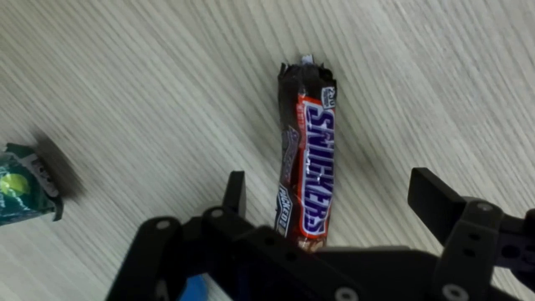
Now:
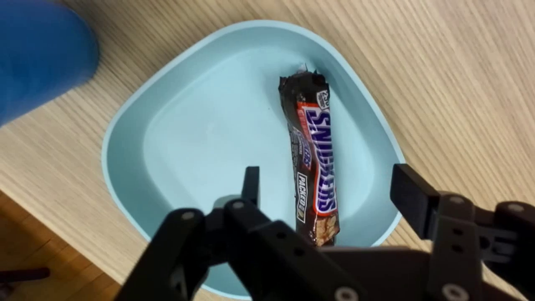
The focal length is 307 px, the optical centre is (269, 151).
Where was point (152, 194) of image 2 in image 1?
out of view
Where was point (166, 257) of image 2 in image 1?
on the gripper
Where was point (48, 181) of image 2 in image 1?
out of view
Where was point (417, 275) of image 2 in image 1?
on the gripper
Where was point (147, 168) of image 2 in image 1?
out of view
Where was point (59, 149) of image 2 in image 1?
out of view
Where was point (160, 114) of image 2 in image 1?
out of view
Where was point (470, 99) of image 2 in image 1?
out of view
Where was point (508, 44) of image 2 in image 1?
out of view
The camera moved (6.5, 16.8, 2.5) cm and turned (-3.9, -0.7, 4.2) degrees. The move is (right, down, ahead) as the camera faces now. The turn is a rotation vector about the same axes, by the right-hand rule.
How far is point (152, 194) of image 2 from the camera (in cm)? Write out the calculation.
Same point in image 1: out of view, so can't triangulate
Depth ≈ 23.5 cm
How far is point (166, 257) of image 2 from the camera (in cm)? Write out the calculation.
Same point in image 1: it moves with the camera, so can't triangulate
Depth ≈ 9.3 cm
